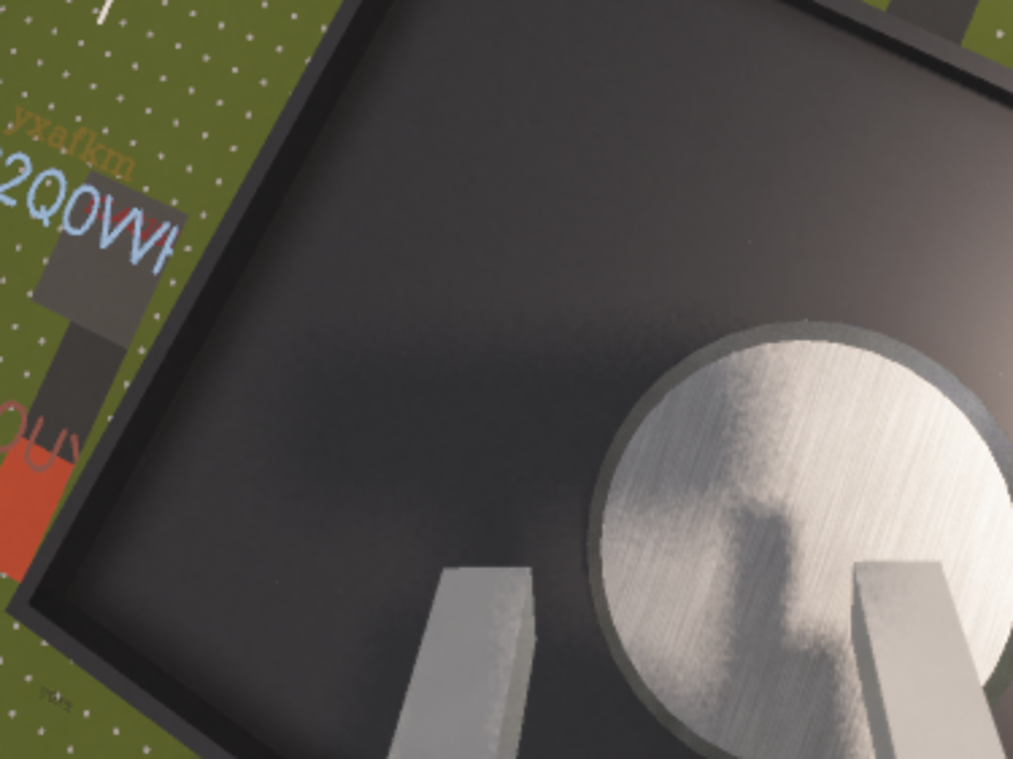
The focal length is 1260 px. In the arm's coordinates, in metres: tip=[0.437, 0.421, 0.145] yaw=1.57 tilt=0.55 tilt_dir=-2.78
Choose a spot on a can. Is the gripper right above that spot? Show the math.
Can: pixel (779, 533)
Where the gripper would land: (804, 524)
Offset right in the picture ≈ -0.004 m
Offset up in the picture ≈ -0.002 m
Picture right, in the arm's axes = (cos(yaw), sin(yaw)) = (cos(1.57), sin(1.57)) = (0.001, 1.000)
Picture up, in the arm's axes = (-sin(yaw), cos(yaw)) = (-1.000, 0.001)
Move = offset right × picture right + offset up × picture up = -0.004 × (0.001, 1.000) + (-0.002) × (-1.000, 0.001) = (0.002, -0.004) m
Goal = tip + move = (0.437, 0.421) + (0.002, -0.004) = (0.439, 0.417) m
Distance to move = √(0.002² + (-0.004)²) = 0.004 m
Lined up (within 0.02 m)? 0.004 < 0.02, so yes
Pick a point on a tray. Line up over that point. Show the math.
Tray: pixel (773, 147)
Where the gripper would land: (804, 524)
Offset right in the picture ≈ -0.008 m
Offset up in the picture ≈ 0.079 m
Picture right, in the arm's axes = (cos(yaw), sin(yaw)) = (cos(1.57), sin(1.57)) = (0.001, 1.000)
Picture up, in the arm's axes = (-sin(yaw), cos(yaw)) = (-1.000, 0.001)
Move = offset right × picture right + offset up × picture up = -0.008 × (0.001, 1.000) + 0.079 × (-1.000, 0.001) = (-0.079, -0.008) m
Goal = tip + move = (0.437, 0.421) + (-0.079, -0.008) = (0.358, 0.413) m
Distance to move = √((-0.079)² + (-0.008)²) = 0.079 m
Lined up already (within 0.02 m)? 0.079 ≥ 0.02, so no
